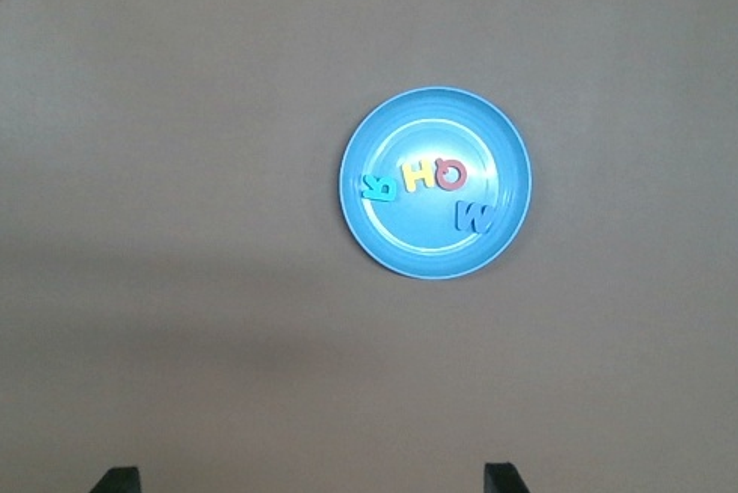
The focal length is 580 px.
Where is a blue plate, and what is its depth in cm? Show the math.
Pixel: (434, 174)
Opposite edges: (339, 183), (530, 183)
Size in the image = 530 - 339 = 191 px
Actual size ≈ 19.7 cm
Depth = focal length × actual size / size in the image = 580 × 19.7 / 191 = 59.8 cm
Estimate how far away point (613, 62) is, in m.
0.606
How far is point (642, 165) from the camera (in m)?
0.617
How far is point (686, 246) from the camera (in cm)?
62.6
